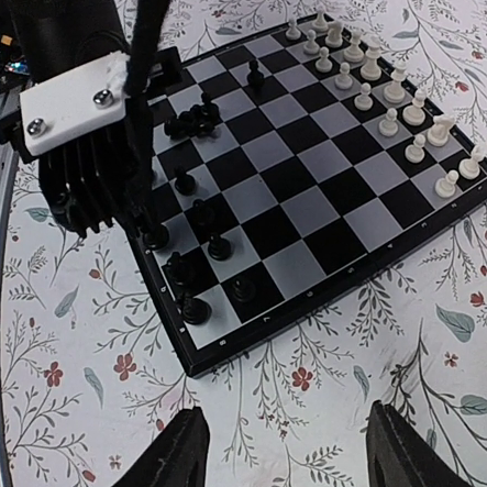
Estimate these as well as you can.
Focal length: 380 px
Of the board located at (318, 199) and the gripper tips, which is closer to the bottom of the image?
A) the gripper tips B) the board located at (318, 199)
A
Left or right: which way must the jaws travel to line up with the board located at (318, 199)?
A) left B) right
B
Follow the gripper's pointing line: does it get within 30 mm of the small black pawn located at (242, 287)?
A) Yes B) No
B
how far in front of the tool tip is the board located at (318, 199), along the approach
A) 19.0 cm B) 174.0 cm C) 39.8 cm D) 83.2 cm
A
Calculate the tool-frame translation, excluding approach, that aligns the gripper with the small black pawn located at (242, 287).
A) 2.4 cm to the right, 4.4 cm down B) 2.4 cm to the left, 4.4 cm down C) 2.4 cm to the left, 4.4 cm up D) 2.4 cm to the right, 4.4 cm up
B
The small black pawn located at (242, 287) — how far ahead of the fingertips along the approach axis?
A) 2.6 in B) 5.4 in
B
